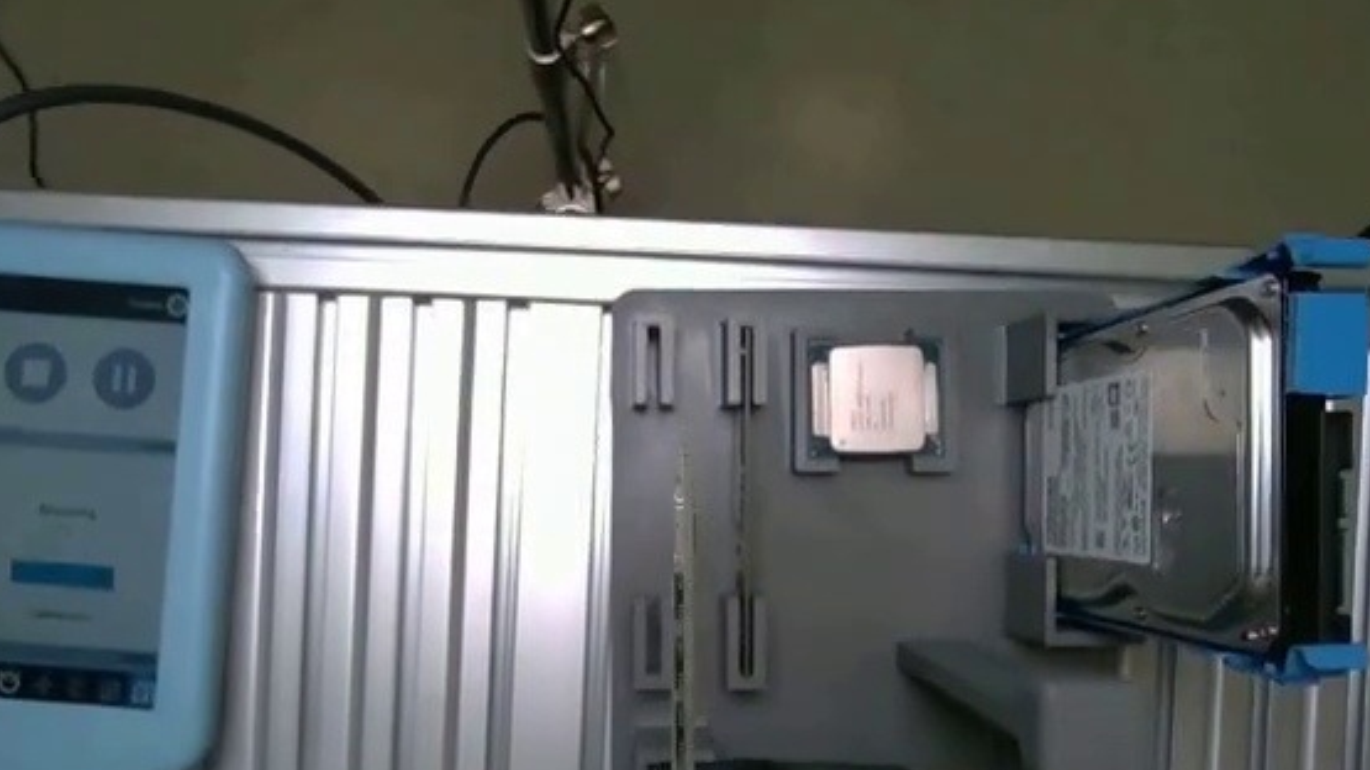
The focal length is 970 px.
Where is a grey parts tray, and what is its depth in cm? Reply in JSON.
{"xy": [847, 556], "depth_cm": 39.8}
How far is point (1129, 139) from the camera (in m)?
1.269
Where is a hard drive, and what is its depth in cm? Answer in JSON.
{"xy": [1193, 438], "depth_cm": 28.2}
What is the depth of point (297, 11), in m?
1.268
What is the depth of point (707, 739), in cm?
39.3
